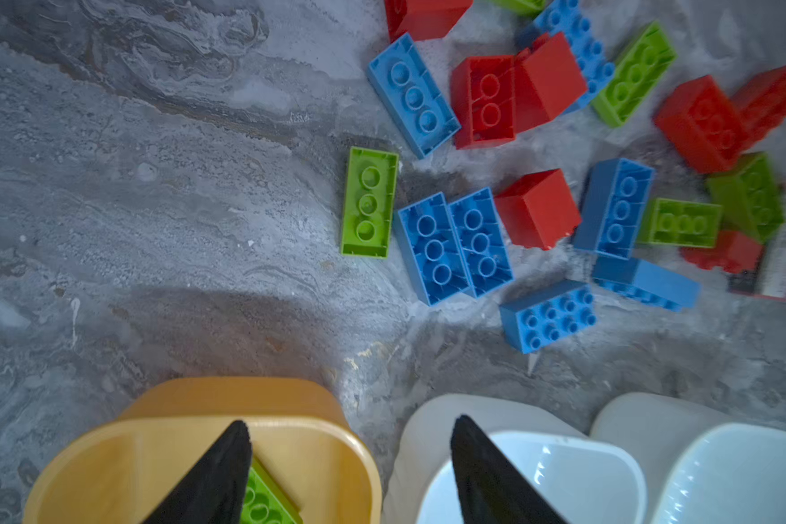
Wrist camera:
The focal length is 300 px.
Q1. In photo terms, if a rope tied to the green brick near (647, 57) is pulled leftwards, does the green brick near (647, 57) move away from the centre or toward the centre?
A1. toward the centre

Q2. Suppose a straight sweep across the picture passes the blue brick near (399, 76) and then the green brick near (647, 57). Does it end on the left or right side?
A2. right

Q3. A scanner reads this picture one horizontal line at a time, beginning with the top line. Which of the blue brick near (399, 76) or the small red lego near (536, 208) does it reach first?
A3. the blue brick

